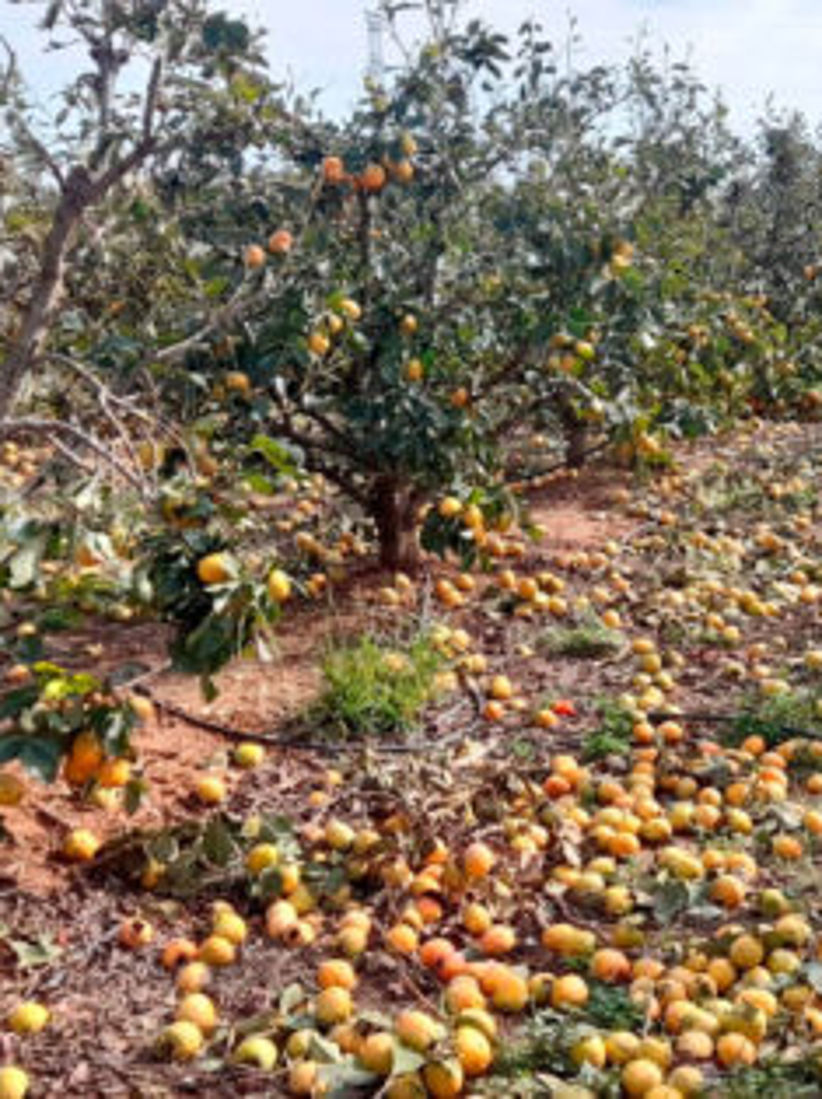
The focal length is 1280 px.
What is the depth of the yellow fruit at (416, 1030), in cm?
271.1
